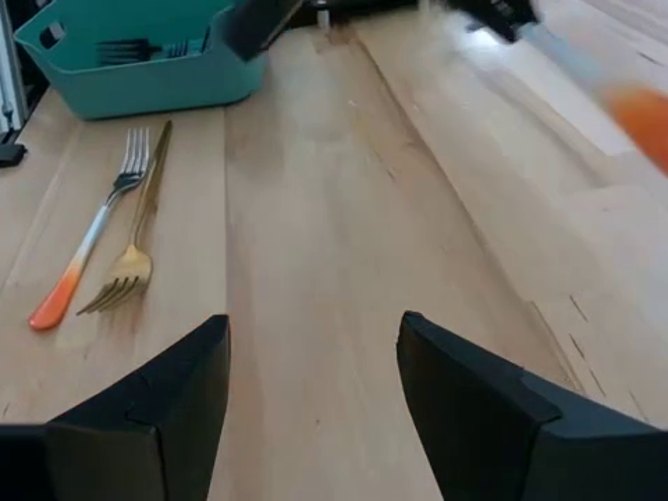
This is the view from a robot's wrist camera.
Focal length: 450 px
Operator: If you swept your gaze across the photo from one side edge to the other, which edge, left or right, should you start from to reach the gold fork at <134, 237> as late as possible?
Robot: Right
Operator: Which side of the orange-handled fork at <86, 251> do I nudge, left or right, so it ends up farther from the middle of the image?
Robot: Right
